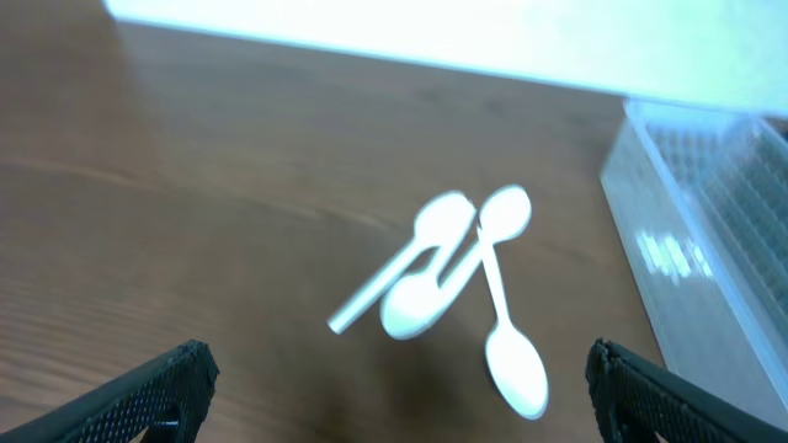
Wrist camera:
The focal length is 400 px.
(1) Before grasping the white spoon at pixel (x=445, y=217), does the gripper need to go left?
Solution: no
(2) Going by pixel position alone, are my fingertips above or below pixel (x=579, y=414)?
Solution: above
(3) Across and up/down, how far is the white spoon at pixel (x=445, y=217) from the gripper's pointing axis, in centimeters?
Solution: 4.5cm right and 8.6cm down
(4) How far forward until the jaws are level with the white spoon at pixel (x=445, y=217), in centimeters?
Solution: 26.3cm
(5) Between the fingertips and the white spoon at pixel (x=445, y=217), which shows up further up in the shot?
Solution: the white spoon at pixel (x=445, y=217)
